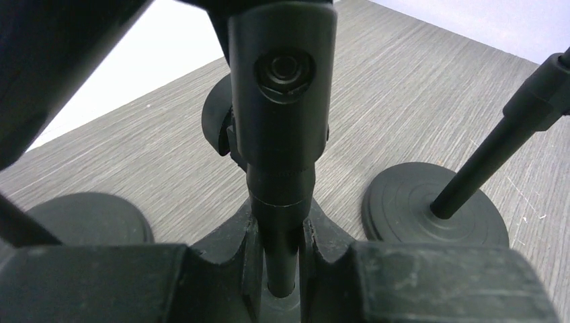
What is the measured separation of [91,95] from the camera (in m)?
0.311

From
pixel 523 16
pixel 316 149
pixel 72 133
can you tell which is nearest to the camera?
pixel 316 149

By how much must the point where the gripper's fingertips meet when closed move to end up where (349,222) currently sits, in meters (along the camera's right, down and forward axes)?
(0.055, 0.030, 0.086)

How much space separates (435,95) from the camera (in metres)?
0.349

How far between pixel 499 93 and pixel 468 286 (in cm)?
42.6

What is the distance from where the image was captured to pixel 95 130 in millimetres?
283

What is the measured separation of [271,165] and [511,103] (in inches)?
5.68

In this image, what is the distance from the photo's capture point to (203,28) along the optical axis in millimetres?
378

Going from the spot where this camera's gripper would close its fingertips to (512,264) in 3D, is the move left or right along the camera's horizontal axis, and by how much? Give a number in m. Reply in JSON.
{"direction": "right", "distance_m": 0.028}

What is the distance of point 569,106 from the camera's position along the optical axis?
0.415 feet

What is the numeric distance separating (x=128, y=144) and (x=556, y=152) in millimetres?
433

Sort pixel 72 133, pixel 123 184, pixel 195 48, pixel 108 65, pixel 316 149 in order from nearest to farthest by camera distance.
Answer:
pixel 316 149 → pixel 123 184 → pixel 72 133 → pixel 108 65 → pixel 195 48

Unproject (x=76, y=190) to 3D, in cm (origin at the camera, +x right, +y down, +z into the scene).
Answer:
(-17.3, 2.2, 24.0)

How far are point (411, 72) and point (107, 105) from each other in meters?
0.367

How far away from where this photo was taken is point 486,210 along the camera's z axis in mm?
230

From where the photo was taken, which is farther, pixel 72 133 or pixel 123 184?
pixel 72 133

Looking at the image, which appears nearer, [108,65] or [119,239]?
[119,239]

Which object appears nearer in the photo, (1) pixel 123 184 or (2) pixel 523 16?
(1) pixel 123 184

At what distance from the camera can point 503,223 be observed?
8.87 inches

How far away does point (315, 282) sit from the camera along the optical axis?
0.207 ft

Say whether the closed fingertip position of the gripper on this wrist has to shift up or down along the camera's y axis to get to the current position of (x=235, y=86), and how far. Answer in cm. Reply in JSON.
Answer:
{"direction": "up", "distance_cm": 3.3}

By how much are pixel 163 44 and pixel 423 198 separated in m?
0.331

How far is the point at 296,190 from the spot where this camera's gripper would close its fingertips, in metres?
0.074

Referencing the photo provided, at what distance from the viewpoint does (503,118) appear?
151 millimetres

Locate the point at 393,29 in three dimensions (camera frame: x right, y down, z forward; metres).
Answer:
(0.172, -0.212, 0.456)

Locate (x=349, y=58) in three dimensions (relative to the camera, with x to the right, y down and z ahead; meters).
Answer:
(0.088, -0.143, 0.393)

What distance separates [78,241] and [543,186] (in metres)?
0.391
